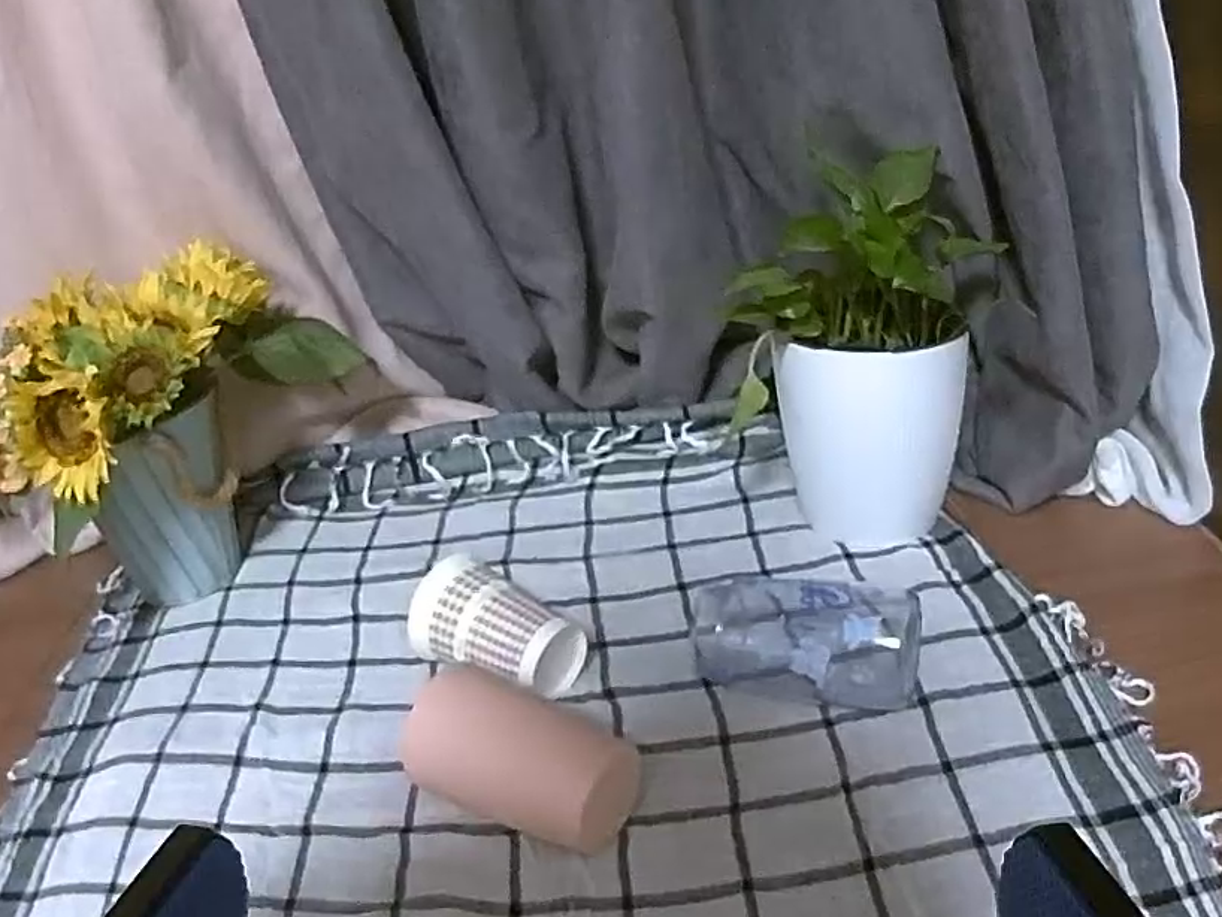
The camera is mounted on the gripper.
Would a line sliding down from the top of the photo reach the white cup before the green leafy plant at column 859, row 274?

no

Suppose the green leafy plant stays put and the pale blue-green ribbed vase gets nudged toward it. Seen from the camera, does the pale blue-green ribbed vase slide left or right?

right

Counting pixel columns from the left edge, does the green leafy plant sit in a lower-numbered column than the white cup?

no

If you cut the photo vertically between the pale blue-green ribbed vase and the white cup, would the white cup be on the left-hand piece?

no

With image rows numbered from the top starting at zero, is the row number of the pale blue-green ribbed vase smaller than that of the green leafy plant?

no

